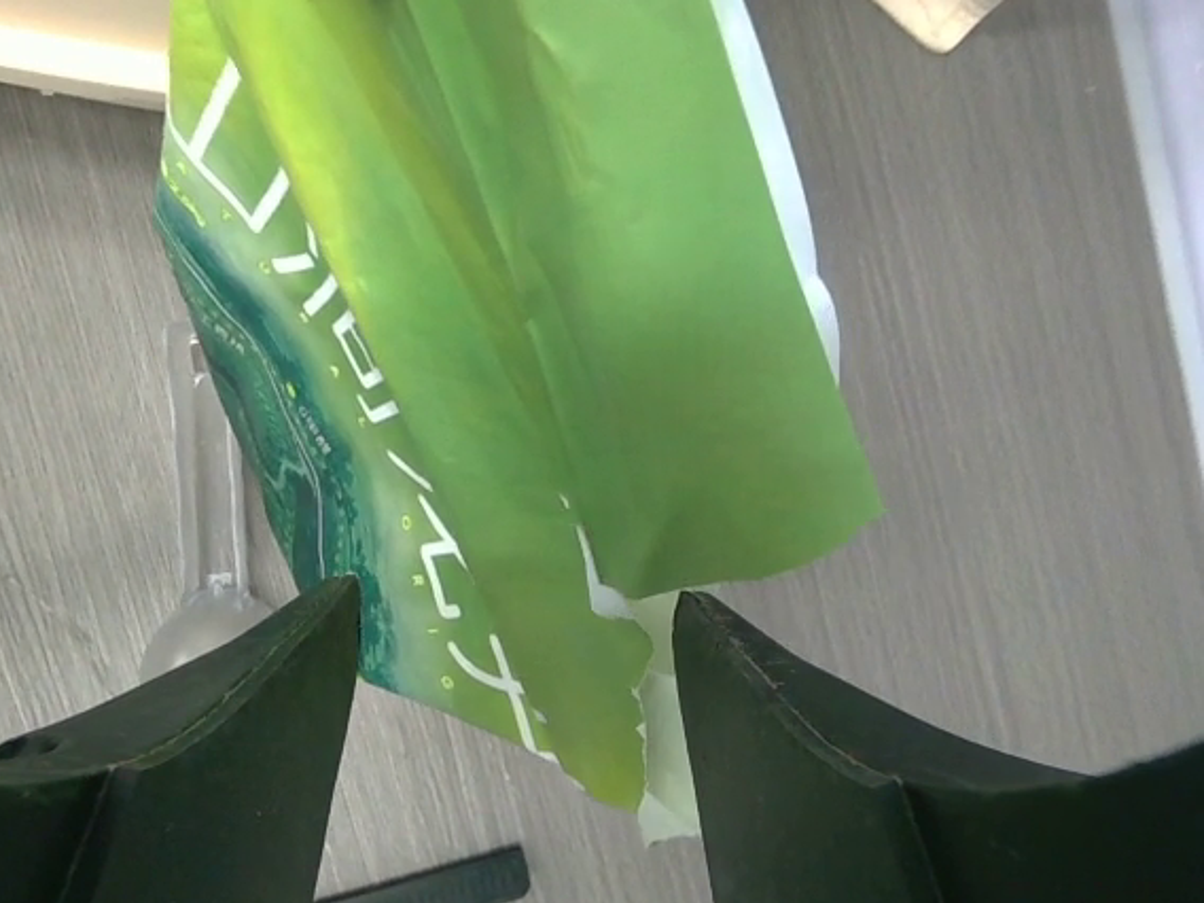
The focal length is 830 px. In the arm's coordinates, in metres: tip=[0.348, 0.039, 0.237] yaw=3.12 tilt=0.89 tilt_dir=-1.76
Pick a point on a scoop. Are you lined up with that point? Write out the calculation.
Scoop: pixel (217, 609)
Going straight down, the gripper lands at: (420, 549)
Error right in the picture ≈ -0.085 m
Error up in the picture ≈ -0.026 m
Picture right, in the arm's axes = (cos(yaw), sin(yaw)) = (cos(3.12), sin(3.12)) = (-1.000, 0.022)
Picture up, in the arm's axes = (-sin(yaw), cos(yaw)) = (-0.022, -1.000)
Move = error right × picture right + error up × picture up = -0.085 × (-1.000, 0.022) + (-0.026) × (-0.022, -1.000) = (0.086, 0.024) m
New position = tip + move = (0.348, 0.039) + (0.086, 0.024) = (0.434, 0.063) m
Length of the move = √(0.086² + 0.024²) = 0.089 m
Lined up (within 0.02 m)? 0.089 ≥ 0.02, so no
